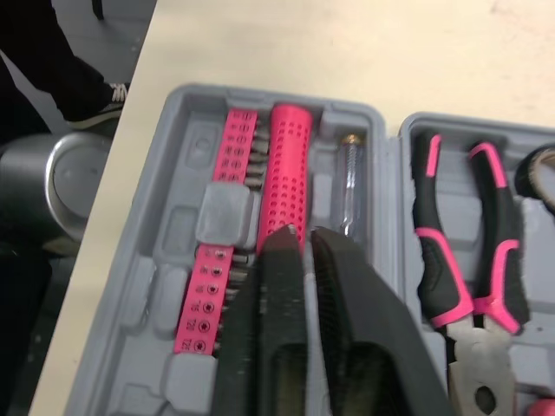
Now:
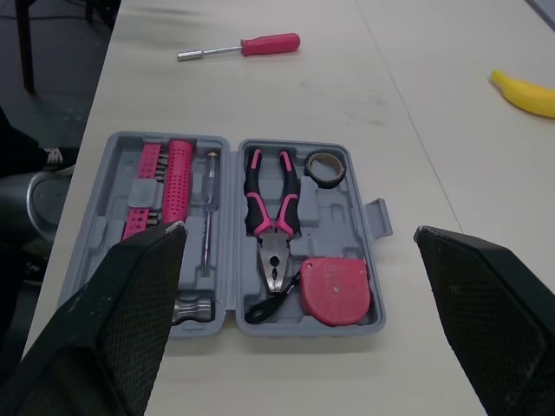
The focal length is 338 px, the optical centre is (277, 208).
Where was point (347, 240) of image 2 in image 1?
out of view
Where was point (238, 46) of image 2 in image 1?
out of view
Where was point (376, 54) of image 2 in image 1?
out of view
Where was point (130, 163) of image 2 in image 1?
[202, 142]
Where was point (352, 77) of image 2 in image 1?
out of view
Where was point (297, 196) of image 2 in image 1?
[518, 243]
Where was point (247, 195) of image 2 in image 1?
[420, 233]
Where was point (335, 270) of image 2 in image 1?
out of view
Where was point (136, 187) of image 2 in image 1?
[212, 200]
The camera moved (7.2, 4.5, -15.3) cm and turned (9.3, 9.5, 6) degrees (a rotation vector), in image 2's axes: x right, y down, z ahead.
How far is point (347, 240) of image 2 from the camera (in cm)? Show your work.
Match in image 1: out of view, so can't triangulate
Depth by eye ≈ 31.0 cm
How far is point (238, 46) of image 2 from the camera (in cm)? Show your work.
Match in image 1: out of view, so can't triangulate
Depth by eye ≈ 47.4 cm
